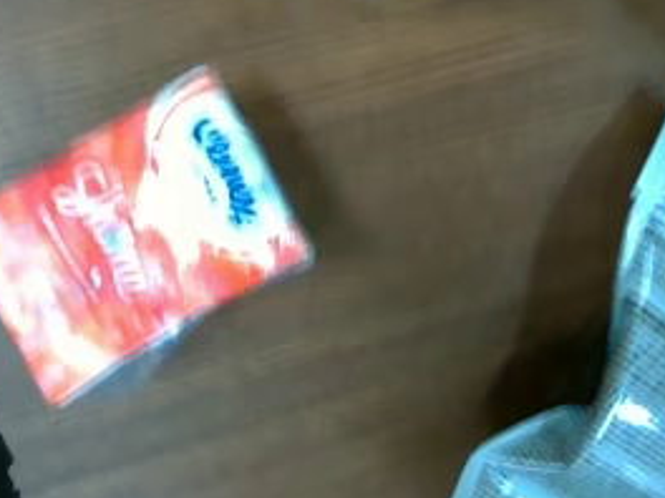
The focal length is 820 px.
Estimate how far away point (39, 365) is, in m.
0.186
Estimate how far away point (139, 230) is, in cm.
19.2
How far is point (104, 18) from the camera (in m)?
0.220
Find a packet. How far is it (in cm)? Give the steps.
Pixel: (144, 230)
Endpoints: (74, 141), (183, 328)
Apparent size = √((183 - 74)² + (328 - 141)²) = 216 px
Physical size ≈ 5.1 cm
Distance = focal length × physical size / apparent size = 820 × 5.1 / 216 = 19.4 cm
